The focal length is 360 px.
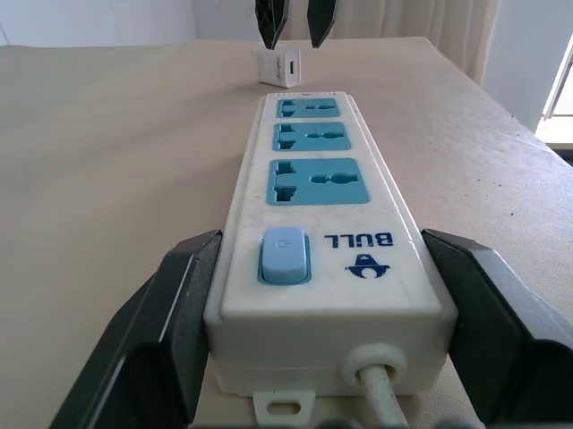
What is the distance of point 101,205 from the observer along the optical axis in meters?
0.186

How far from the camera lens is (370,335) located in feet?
0.255

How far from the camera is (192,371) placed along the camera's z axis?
0.233 feet

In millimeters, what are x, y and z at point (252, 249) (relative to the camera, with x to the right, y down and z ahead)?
(-9, 9, 93)

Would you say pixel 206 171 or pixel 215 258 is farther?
pixel 206 171

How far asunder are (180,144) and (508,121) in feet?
0.780

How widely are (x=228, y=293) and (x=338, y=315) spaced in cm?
2.5

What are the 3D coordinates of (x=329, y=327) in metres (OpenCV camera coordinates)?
(0.009, 0.025, 0.077)

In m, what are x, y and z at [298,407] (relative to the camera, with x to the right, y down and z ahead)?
(0.003, 0.051, 0.093)

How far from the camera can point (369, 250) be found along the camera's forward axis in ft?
0.300

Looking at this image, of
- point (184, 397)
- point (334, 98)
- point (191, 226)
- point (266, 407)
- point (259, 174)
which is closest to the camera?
point (184, 397)

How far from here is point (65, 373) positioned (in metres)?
0.106

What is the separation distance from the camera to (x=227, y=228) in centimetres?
10.5

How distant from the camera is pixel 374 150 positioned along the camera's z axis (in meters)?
0.149

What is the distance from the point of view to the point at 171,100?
339 mm

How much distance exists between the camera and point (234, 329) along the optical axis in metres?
0.077

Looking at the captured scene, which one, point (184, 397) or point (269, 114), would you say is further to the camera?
point (269, 114)

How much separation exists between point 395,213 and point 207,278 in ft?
0.192

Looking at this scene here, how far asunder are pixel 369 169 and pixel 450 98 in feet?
0.730

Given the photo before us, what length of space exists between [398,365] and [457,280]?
0.077 feet

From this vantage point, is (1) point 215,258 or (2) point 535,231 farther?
(2) point 535,231

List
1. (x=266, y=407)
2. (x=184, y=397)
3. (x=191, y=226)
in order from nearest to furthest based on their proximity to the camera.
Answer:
(x=184, y=397) → (x=266, y=407) → (x=191, y=226)
